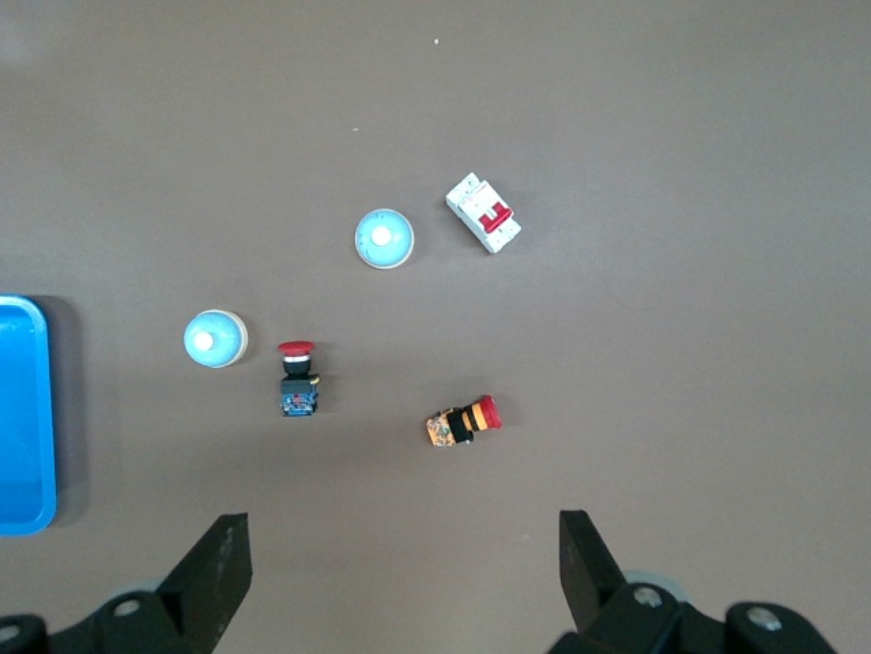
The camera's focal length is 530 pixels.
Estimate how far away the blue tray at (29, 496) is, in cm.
57.8
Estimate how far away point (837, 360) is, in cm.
59.0
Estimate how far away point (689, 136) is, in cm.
57.1
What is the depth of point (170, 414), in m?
0.59
